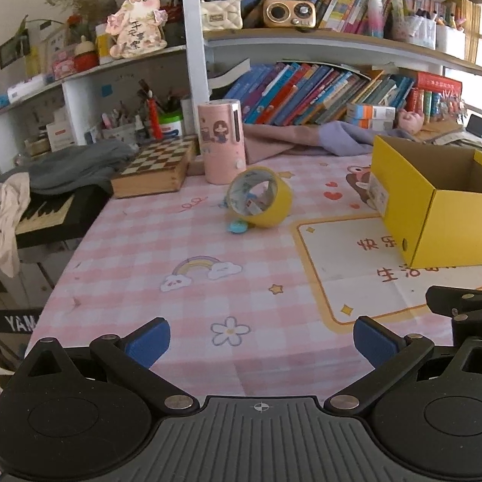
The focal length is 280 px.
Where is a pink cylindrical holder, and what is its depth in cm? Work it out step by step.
Position in the image: (220, 141)
Endpoints: (200, 144), (244, 140)
Apparent size = √((244 - 200)² + (144 - 140)²) = 44 px
Actual size ≈ 8.6 cm
Distance = focal length × actual size / apparent size = 280 × 8.6 / 44 = 54.7 cm
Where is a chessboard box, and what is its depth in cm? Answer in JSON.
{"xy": [156, 168], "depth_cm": 53.6}
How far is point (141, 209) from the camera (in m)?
0.503
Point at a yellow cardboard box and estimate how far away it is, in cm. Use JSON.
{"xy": [451, 205], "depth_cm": 28.0}
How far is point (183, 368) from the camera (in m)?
0.258
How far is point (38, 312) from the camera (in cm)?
78.0
